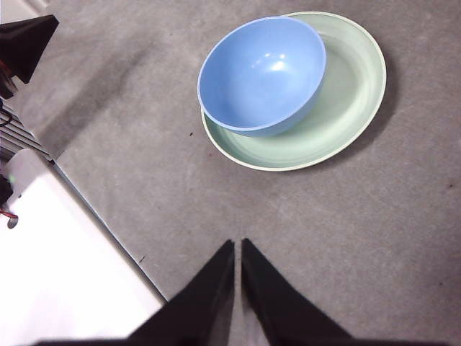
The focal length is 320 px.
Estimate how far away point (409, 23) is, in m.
0.36
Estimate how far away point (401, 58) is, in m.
0.35
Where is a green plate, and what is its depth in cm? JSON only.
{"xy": [351, 94], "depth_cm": 34.7}
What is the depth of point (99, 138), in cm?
45.3
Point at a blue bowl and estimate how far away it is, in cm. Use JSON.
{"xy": [261, 75], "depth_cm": 38.3}
